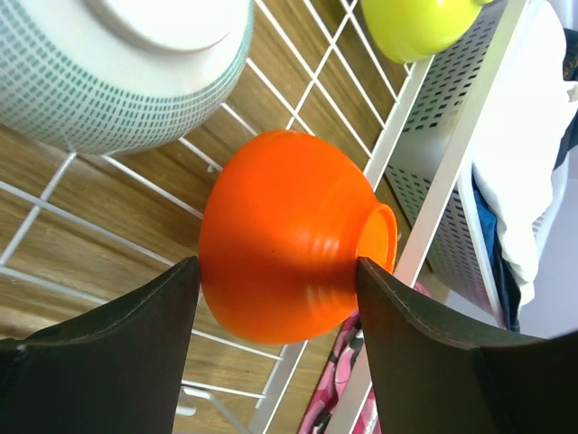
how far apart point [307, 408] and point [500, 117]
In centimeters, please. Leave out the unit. 31.6
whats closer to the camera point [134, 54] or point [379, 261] point [134, 54]
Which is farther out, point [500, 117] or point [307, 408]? point [307, 408]
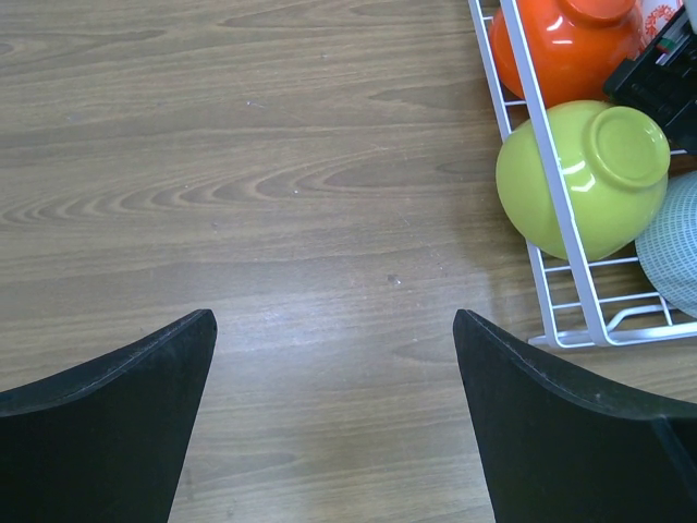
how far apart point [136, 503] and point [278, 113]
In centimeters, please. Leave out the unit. 33.3
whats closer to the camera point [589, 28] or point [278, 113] point [589, 28]
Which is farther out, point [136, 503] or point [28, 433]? point [136, 503]
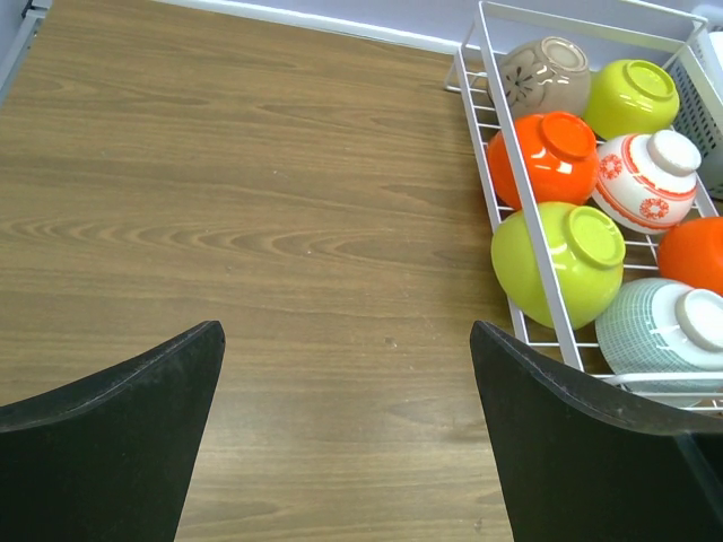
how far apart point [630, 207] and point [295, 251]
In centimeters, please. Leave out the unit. 32.2
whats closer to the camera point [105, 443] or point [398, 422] point [105, 443]
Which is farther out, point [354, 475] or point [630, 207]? point [630, 207]
